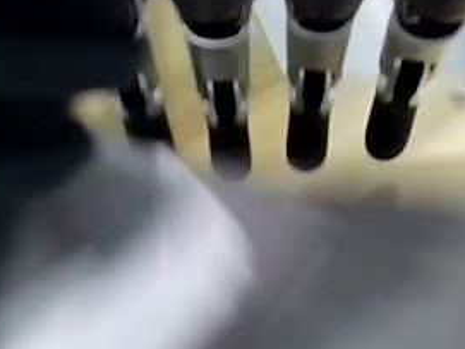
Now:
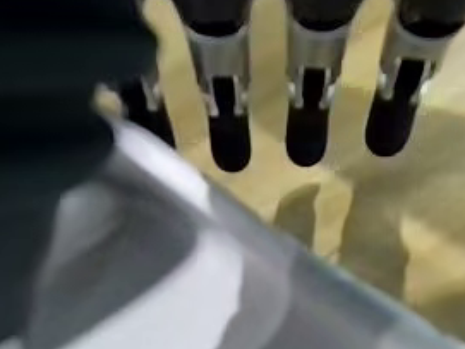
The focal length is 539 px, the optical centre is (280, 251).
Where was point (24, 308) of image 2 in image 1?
on the gripper
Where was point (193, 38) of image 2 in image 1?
on the gripper
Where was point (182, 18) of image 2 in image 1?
on the gripper
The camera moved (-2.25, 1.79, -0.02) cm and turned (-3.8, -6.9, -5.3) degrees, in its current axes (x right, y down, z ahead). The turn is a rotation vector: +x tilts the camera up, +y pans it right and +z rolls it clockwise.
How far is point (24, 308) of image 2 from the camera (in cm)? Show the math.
Match in image 1: it moves with the camera, so can't triangulate
Estimated depth ≈ 6.5 cm
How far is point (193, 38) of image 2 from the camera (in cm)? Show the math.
Match in image 1: it moves with the camera, so can't triangulate
Estimated depth ≈ 11.9 cm
